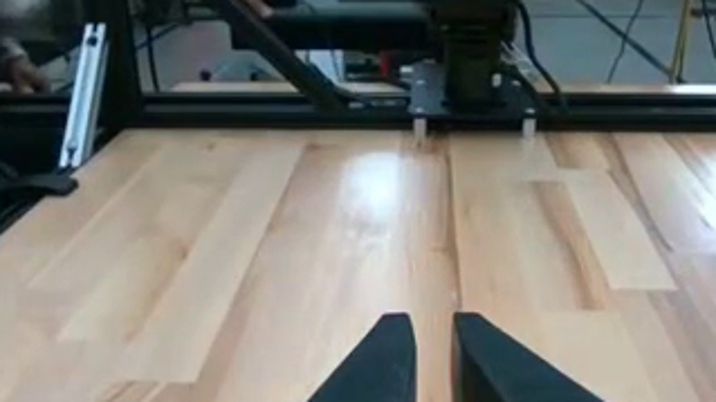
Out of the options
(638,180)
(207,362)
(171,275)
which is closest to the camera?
(207,362)

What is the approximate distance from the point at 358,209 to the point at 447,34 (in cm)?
23.9

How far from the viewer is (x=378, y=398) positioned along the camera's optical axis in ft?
0.25

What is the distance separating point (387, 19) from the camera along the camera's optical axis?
1.00 metres

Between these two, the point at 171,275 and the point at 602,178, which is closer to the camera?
the point at 171,275

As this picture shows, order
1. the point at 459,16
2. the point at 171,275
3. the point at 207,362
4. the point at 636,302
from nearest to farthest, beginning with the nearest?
1. the point at 207,362
2. the point at 636,302
3. the point at 171,275
4. the point at 459,16

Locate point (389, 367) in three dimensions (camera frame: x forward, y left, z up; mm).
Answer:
(84, -4, -19)

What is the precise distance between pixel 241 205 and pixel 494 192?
20.4cm

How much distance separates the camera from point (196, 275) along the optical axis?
0.47m

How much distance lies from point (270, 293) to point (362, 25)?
25.15 inches

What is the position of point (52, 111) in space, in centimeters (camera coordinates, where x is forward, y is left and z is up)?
(76.9, 32.0, 9.4)

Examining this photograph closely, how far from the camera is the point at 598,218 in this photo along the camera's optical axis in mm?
536

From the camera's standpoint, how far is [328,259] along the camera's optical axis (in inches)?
19.29

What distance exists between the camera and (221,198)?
0.59m

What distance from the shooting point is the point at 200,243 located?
1.692 ft

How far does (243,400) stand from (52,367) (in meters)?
0.11

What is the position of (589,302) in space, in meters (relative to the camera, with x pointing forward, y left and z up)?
(0.432, -0.139, -0.061)

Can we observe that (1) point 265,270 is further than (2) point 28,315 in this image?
Yes

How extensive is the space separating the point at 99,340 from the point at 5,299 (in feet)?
0.28

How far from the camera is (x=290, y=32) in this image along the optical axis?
1.03 metres

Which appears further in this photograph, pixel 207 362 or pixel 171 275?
pixel 171 275

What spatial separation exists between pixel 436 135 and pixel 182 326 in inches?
14.85

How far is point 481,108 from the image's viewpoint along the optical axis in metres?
0.72
